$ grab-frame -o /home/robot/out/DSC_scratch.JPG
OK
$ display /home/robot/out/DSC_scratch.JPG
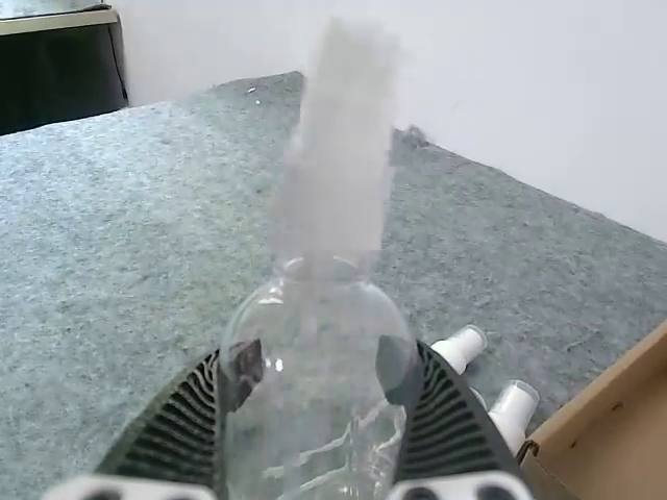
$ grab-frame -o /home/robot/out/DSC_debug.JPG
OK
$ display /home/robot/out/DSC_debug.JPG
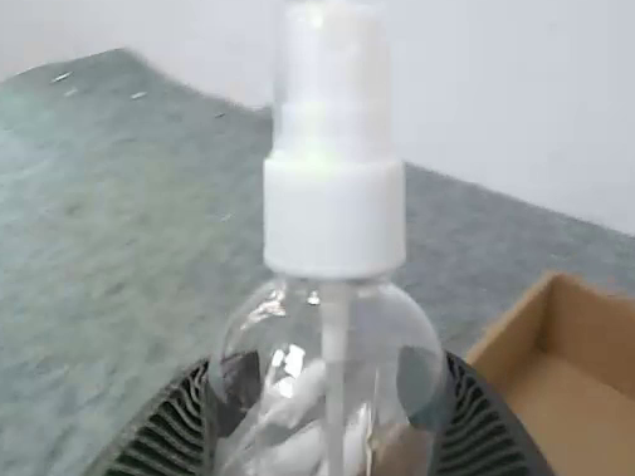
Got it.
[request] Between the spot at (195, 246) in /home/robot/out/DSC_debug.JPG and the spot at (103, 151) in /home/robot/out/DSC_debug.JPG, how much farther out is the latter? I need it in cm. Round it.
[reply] The front-to-back separation from the spot at (195, 246) in /home/robot/out/DSC_debug.JPG back to the spot at (103, 151) in /home/robot/out/DSC_debug.JPG is 11 cm.
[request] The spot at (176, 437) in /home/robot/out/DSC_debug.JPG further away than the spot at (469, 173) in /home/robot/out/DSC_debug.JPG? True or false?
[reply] false
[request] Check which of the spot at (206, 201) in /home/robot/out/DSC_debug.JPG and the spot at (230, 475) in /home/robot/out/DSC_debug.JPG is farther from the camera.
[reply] Out of the spot at (206, 201) in /home/robot/out/DSC_debug.JPG and the spot at (230, 475) in /home/robot/out/DSC_debug.JPG, the one further from the camera is the spot at (206, 201) in /home/robot/out/DSC_debug.JPG.
